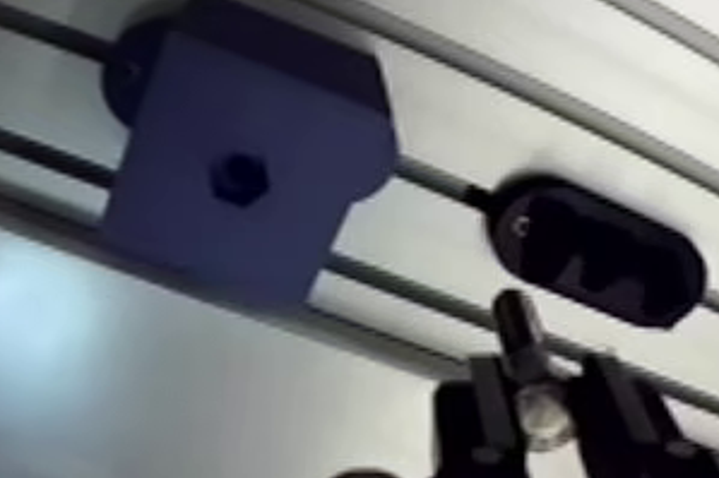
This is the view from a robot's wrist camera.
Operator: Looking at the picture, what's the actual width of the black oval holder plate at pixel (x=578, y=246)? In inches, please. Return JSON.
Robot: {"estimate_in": 1.7}
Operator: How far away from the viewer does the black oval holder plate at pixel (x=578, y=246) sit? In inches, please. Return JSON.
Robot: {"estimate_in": 14.8}
